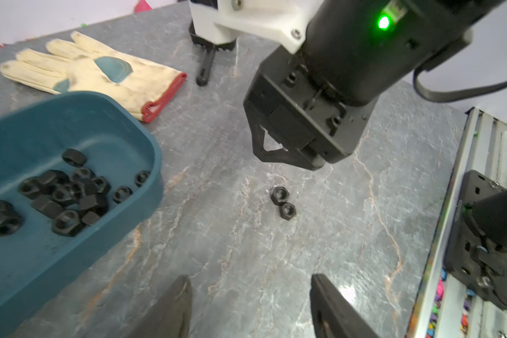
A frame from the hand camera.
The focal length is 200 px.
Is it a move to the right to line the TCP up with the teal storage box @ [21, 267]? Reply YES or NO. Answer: NO.
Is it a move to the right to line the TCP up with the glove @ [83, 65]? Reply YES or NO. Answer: NO.
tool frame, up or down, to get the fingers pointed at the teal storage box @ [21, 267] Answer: Down.
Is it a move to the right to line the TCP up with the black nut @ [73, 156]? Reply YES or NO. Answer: NO.
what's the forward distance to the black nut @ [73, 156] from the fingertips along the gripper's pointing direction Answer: 0.155 meters.
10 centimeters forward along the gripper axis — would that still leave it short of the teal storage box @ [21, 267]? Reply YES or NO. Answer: NO.
